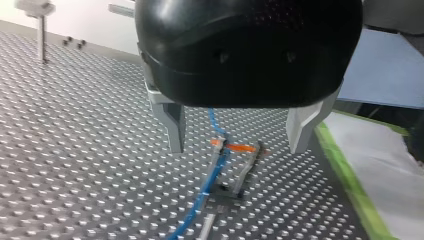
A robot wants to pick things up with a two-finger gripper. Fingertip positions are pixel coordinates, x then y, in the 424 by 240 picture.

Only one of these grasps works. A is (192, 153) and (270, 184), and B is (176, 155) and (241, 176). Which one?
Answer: A

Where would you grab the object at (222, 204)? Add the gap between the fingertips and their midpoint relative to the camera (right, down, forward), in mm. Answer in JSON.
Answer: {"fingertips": [[204, 153], [254, 189]], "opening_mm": 46, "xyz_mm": [9, 30, 216]}

